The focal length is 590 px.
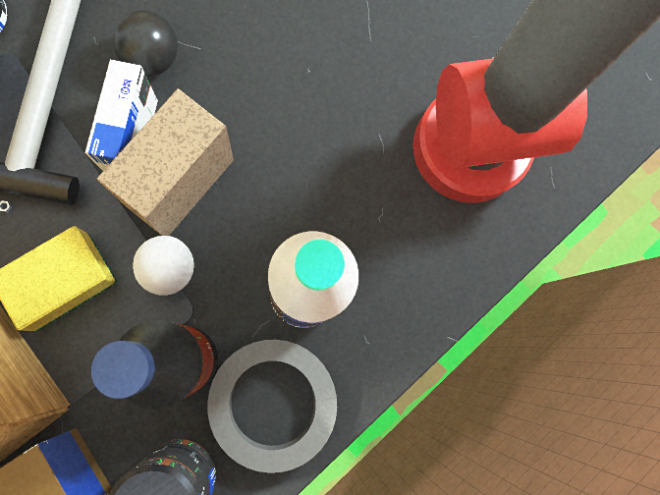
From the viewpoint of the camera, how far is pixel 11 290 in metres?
0.49

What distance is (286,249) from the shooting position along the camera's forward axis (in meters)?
0.40

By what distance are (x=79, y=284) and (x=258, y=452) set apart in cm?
21.2

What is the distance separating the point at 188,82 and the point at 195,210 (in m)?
0.13

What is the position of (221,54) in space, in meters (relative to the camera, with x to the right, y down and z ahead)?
(-0.110, -0.194, 0.589)

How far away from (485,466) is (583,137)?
45.6cm

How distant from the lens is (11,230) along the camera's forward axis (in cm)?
53.8

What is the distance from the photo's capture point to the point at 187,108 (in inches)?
18.92

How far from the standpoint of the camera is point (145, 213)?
463 millimetres

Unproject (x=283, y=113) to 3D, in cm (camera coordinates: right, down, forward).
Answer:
(-4.7, -13.3, 58.4)

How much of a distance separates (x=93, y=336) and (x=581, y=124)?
0.45 m

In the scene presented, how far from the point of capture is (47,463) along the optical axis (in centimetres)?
42.9

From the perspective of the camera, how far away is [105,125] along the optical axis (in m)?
0.49

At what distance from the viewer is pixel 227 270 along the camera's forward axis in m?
0.55

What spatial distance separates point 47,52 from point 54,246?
0.19 m

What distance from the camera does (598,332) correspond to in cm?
91.3

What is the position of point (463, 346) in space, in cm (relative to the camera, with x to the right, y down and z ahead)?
(30.2, 22.5, 136.7)

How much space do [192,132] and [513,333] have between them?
37.43 inches
